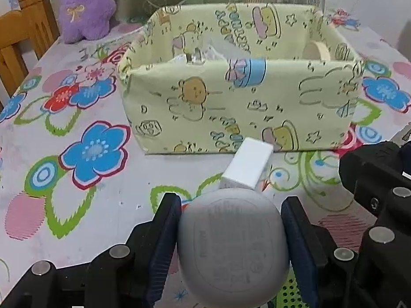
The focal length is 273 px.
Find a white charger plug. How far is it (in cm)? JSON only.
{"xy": [251, 168], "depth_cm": 20.0}
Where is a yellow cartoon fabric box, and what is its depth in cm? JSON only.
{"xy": [243, 95], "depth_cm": 20.6}
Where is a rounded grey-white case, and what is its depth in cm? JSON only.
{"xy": [233, 248], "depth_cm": 9.6}
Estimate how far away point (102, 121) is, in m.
0.303
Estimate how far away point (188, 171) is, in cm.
24.7
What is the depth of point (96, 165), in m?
0.253
